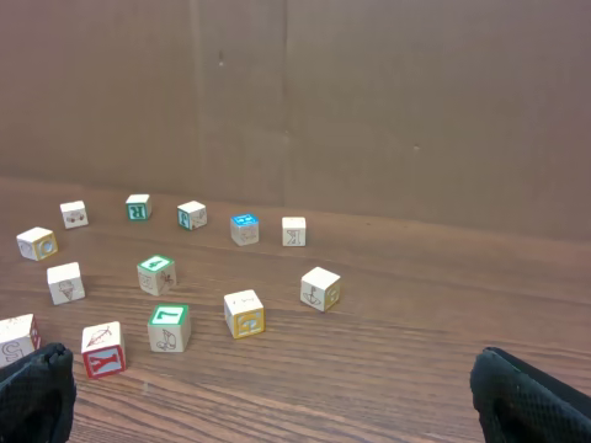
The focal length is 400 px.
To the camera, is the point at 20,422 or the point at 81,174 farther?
the point at 81,174

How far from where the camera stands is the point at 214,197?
680 mm

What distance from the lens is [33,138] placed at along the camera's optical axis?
0.739 metres

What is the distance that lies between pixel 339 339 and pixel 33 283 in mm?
344

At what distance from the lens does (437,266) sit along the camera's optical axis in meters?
0.491

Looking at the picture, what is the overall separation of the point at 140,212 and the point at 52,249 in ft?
0.423

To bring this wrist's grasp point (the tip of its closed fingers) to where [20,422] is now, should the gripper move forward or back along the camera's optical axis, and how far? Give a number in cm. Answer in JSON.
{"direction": "back", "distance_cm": 2.2}

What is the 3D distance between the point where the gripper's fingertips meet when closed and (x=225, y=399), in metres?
0.240

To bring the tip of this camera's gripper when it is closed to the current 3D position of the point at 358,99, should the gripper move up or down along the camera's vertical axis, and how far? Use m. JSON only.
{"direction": "up", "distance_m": 0.204}

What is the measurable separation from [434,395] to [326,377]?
84 mm

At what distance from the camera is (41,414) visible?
80 millimetres

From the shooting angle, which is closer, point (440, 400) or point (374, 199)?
point (440, 400)

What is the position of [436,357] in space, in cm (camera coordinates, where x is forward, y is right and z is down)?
(35.2, 12.3, 11.9)

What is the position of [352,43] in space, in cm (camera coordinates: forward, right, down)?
(52.7, 7.5, -23.5)

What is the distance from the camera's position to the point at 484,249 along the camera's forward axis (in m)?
0.533

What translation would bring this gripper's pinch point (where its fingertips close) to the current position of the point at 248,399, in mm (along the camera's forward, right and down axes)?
(212, -33, 103)

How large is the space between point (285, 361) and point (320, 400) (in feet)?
0.162

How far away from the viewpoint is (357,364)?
1.123ft

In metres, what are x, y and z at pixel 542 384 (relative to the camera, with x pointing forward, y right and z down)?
(0.074, 0.045, 0.030)

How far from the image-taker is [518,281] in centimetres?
46.3

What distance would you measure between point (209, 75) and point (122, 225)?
0.258 metres

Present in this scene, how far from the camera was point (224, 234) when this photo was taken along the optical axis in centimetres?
55.7

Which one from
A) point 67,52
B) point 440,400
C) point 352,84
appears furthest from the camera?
point 67,52

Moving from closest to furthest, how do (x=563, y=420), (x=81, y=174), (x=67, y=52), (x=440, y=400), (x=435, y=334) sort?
(x=563, y=420) < (x=440, y=400) < (x=435, y=334) < (x=67, y=52) < (x=81, y=174)

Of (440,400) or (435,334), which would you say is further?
(435,334)

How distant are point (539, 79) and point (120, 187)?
0.668 m

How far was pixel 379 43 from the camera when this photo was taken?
51.9 cm
